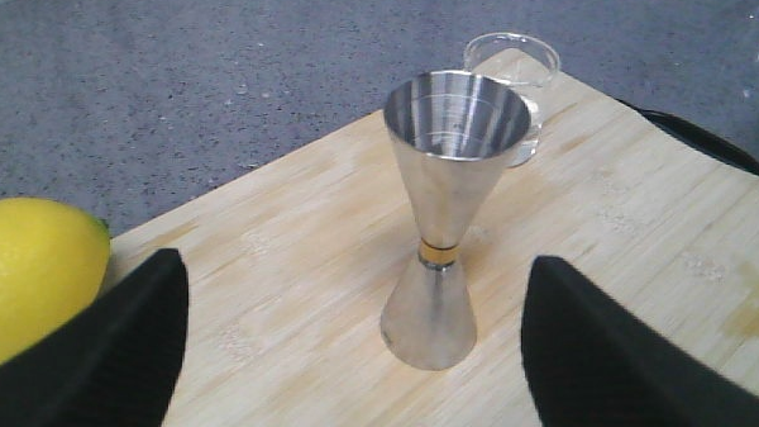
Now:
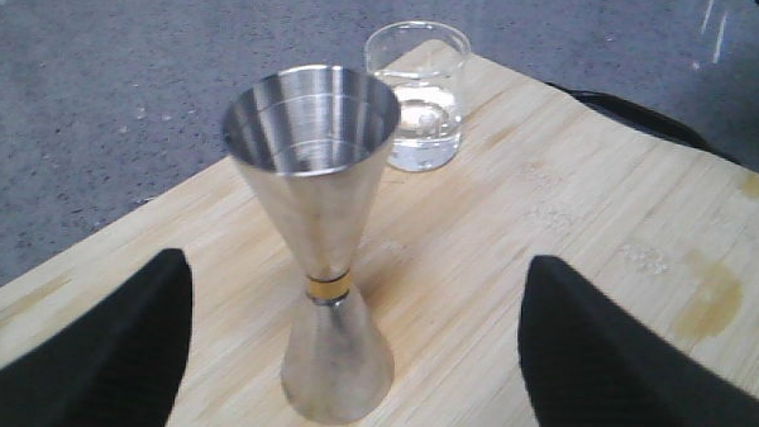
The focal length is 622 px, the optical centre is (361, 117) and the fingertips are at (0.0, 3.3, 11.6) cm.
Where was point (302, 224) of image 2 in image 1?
[438, 198]
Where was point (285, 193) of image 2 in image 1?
[434, 170]
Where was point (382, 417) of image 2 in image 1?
[468, 368]
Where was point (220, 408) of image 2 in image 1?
[330, 344]
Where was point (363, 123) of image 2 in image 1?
[494, 125]
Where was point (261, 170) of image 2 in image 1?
[411, 148]
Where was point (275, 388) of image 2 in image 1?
[376, 334]
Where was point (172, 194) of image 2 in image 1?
[281, 163]
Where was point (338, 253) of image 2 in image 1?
[457, 227]
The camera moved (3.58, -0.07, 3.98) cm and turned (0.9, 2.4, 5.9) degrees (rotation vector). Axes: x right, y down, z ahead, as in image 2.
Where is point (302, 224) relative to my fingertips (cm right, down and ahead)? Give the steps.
Same point in image 1: (438, 198)
Lens distortion: small
Corrected for the turn = (438, 198) rotated by (-0.9, -2.4, -5.9) degrees = (420, 201)
Disparity in x = 420 - 302 = 118 px
Pixels from centre = 420 - 361 = 59 px
Depth = (focal length × move right - pixels from centre × move ahead) / disparity = (622 × 3.58 - 59 × 3.98) / 118 = (2226.76 - 234.82) / 118 = 1991.94 / 118 = 16.9 cm
Right of the camera = (x - centre x) × depth / focal length = (302 - 361) × 16.9 / 622 = -1.6 cm
Down from the camera = (y - centre y) × depth / focal length = (224 - 117) × 16.9 / 622 = 2.9 cm
Offset = (right, down, depth) - fingertips = (-1.6, 2.9, 16.9) - (0.0, 3.3, 11.6) = (-1.6, -0.4, 5.3) cm
Between the fingers? no
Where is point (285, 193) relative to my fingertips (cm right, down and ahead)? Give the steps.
Same point in image 1: (434, 170)
Lens distortion: small
Corrected for the turn = (434, 170) rotated by (-0.9, -2.4, -5.9) degrees = (413, 173)
Disparity in x = 413 - 285 = 128 px
Pixels from centre = 413 - 361 = 52 px
Depth = (focal length × move right - pixels from centre × move ahead) / disparity = (622 × 3.58 - 52 × 3.98) / 128 = (2226.76 - 206.96) / 128 = 2019.8 / 128 = 15.8 cm
Right of the camera = (x - centre x) × depth / focal length = (285 - 361) × 15.8 / 622 = -1.9 cm
Down from the camera = (y - centre y) × depth / focal length = (193 - 117) × 15.8 / 622 = 1.9 cm
Offset = (right, down, depth) - fingertips = (-1.9, 1.9, 15.8) - (0.0, 3.3, 11.6) = (-1.9, -1.4, 4.2) cm
Between the fingers? no
